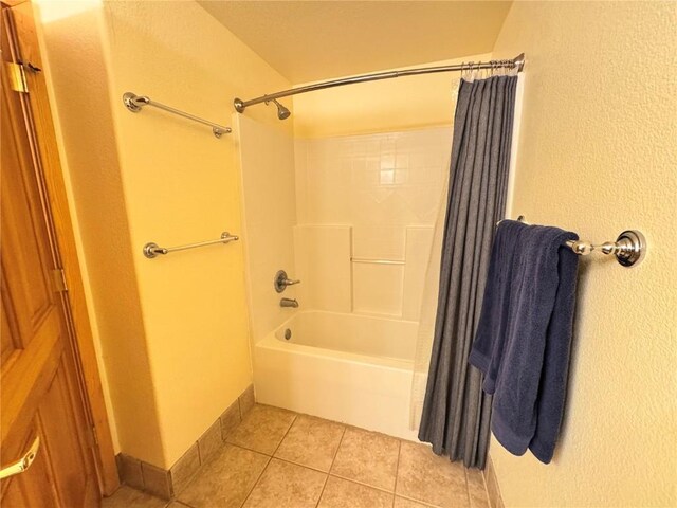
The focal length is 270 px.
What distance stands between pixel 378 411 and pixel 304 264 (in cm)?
131

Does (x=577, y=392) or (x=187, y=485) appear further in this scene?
(x=187, y=485)

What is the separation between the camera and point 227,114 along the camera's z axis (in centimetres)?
155

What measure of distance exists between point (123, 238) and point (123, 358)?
0.55 metres

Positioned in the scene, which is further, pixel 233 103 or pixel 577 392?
pixel 233 103

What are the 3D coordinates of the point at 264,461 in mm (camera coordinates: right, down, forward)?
(-398, 1125, 1463)

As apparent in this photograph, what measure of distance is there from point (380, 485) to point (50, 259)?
1.75 meters

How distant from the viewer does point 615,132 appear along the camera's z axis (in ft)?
1.86

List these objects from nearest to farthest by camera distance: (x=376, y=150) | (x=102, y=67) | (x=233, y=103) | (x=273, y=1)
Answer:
1. (x=102, y=67)
2. (x=273, y=1)
3. (x=233, y=103)
4. (x=376, y=150)

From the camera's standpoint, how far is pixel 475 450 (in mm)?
1379

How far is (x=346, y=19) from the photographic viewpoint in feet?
4.74

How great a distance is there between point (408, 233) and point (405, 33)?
1.28 m

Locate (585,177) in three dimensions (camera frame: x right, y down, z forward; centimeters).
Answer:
(62, -19, 67)

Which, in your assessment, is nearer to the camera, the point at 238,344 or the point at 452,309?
the point at 452,309

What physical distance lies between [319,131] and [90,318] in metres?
1.96

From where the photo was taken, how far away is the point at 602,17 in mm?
614

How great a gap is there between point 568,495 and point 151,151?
69.6 inches

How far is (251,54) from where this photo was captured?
171cm

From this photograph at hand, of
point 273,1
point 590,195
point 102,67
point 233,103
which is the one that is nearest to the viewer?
point 590,195

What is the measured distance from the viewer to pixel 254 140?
5.75 feet

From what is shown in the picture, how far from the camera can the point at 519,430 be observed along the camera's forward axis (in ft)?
2.26

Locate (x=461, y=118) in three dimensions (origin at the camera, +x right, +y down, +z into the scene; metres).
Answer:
(0.56, -0.61, 1.22)

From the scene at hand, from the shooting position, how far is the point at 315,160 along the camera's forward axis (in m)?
2.33
